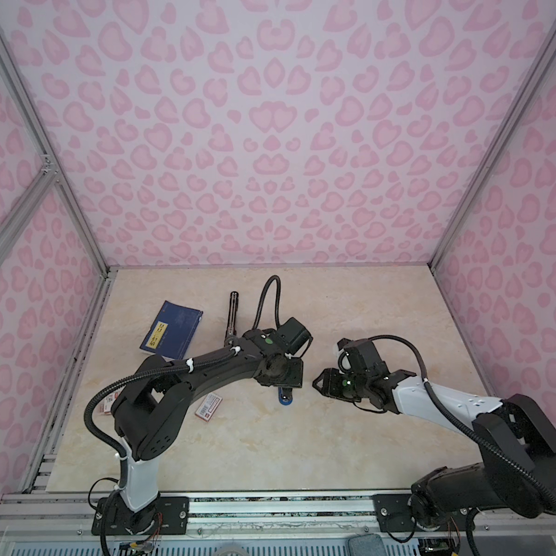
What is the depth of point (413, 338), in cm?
105.0
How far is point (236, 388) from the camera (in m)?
0.937
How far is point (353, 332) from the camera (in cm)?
106.4
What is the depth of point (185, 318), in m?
1.071
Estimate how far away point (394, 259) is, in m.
1.260
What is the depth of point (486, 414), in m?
0.473
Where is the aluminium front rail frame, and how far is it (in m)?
(270, 521), 0.743 m
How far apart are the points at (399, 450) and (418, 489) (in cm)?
17.3
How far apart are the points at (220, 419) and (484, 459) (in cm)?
58.4
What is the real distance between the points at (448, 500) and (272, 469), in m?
0.364
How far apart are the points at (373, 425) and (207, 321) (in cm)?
55.0
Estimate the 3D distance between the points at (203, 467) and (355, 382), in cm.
40.4
